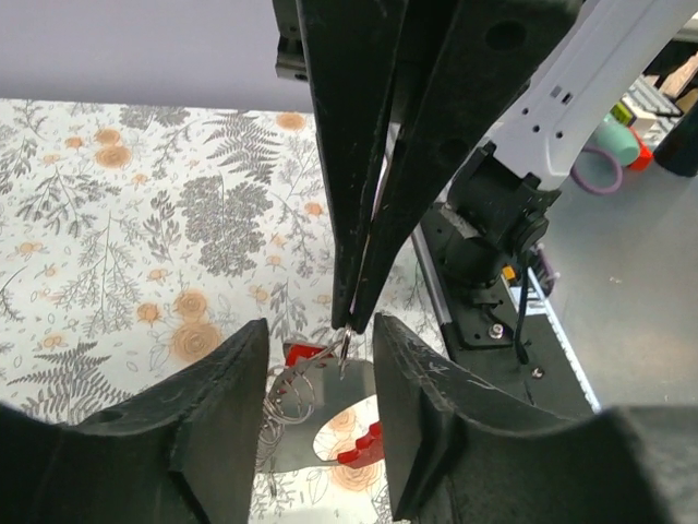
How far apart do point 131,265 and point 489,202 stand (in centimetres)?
34.4

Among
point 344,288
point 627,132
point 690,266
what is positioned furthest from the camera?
point 627,132

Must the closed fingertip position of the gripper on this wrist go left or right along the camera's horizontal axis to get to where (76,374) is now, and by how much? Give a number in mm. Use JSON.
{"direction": "left", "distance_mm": 217}

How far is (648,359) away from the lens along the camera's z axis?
494 millimetres

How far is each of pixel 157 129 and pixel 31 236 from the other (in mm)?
215

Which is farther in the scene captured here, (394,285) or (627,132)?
(627,132)

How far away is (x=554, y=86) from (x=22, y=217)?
51.8 centimetres

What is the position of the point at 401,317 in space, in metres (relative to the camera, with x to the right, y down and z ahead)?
(0.052, 0.056, 0.475)

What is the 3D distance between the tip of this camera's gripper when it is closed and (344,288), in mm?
14

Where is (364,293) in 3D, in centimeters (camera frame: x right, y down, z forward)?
(0.5, 1.0, 15.2)

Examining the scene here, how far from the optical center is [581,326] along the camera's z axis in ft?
1.656

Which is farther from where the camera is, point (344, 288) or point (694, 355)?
point (694, 355)

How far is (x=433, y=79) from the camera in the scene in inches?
3.89

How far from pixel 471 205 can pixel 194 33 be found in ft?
1.399

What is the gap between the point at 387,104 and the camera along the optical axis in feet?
0.360

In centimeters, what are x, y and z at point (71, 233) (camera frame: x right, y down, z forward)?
(-28.6, -3.0, 46.7)

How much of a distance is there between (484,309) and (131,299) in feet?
1.142

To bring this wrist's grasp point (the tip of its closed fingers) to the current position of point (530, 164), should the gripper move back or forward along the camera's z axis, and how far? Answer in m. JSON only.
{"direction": "forward", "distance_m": 0.244}

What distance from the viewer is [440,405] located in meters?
0.077

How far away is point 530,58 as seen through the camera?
0.300 ft

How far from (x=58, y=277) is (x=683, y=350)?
641 millimetres

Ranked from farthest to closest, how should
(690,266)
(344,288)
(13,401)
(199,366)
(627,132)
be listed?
(627,132) → (690,266) → (13,401) → (344,288) → (199,366)

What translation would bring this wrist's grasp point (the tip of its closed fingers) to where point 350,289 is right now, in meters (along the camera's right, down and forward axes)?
(0.010, -0.011, 0.004)

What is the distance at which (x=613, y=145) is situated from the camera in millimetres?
706

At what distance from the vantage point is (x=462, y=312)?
0.480 m

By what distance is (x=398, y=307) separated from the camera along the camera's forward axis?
1.585 ft

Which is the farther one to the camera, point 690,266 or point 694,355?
point 690,266
